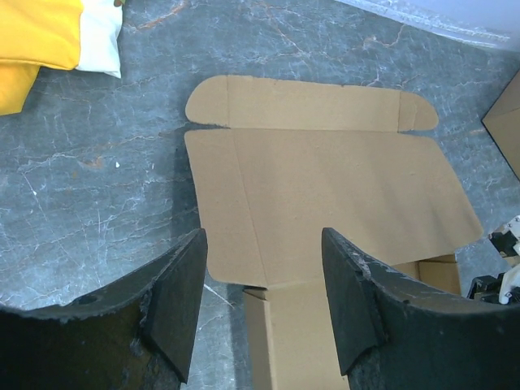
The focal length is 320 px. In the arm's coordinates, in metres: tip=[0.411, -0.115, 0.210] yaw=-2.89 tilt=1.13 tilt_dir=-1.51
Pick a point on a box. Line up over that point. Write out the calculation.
Box: at (309, 158)
Where the gripper would land: (190, 250)
Gap right in the image ~ 0.131 m
Gap up in the image ~ 0.108 m
Image right, in the arm's axes = (cos(yaw), sin(yaw)) = (cos(-2.89), sin(-2.89)) = (-0.969, -0.249)
Image up, in the arm's axes = (-sin(yaw), cos(yaw)) = (0.249, -0.969)
Move = gap right * image right + gap up * image up = 0.131 * (-0.969, -0.249) + 0.108 * (0.249, -0.969) = (-0.100, -0.137) m
Target = tip + move = (0.411, -0.115) + (-0.100, -0.137) = (0.311, -0.252) m
Distance to move = sqrt((-0.100)**2 + (-0.137)**2) = 0.170 m
Already lined up (within 0.02 m)? 0.170 >= 0.02, so no
